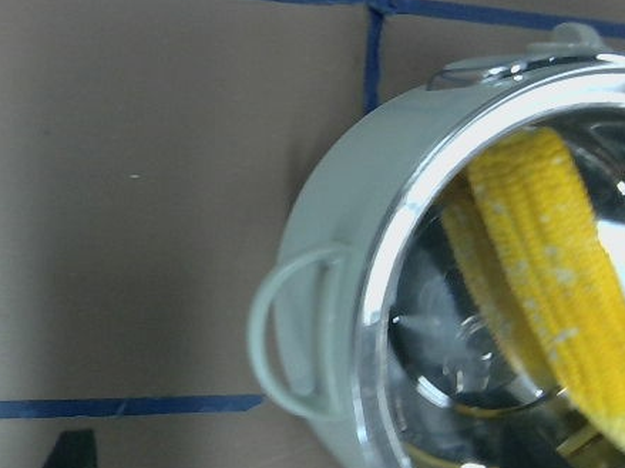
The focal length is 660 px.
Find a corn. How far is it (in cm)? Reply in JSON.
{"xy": [530, 197], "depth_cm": 32.3}
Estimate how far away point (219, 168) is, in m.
0.388
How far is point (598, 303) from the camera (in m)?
0.328
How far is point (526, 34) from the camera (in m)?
0.412
